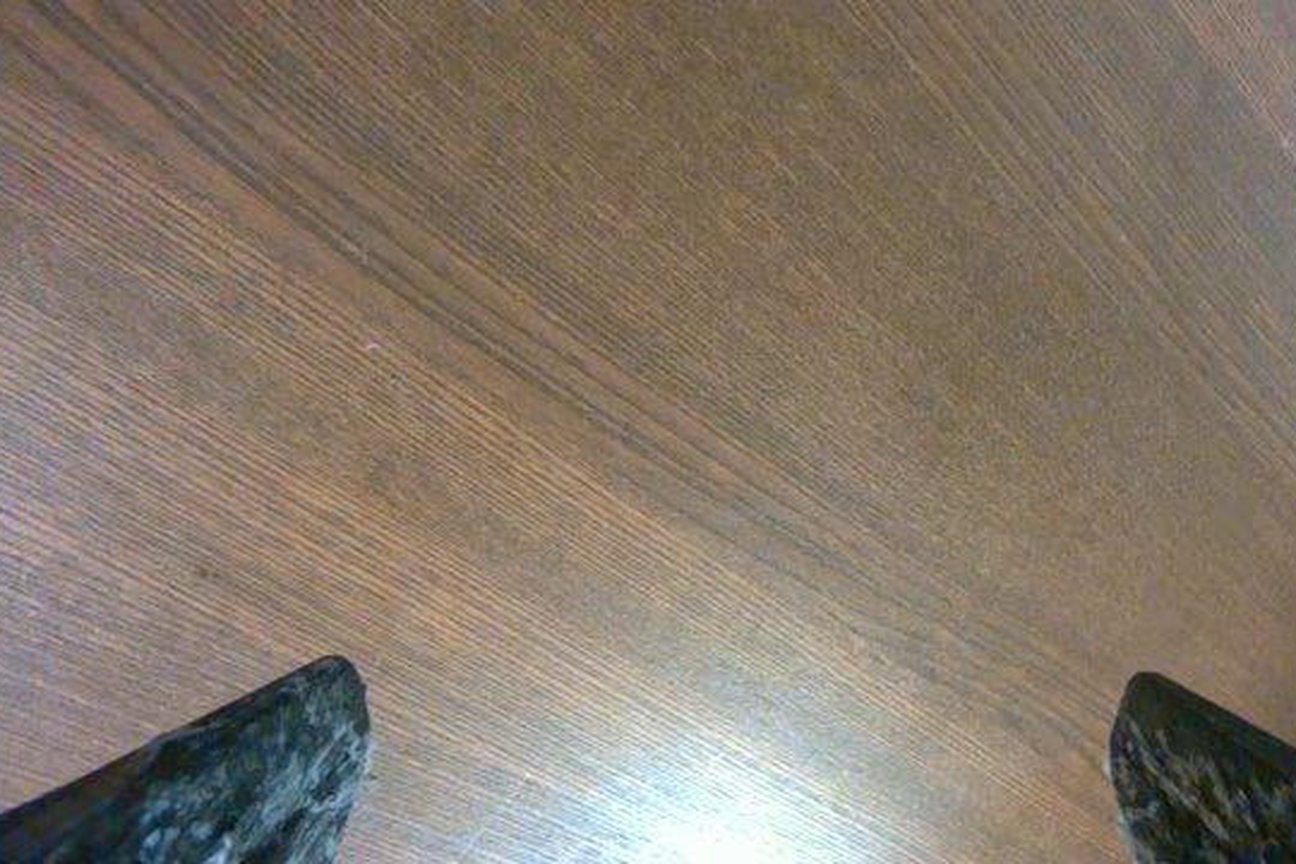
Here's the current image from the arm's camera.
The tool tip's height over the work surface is 16.9 cm.
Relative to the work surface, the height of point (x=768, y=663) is 0.0 cm.
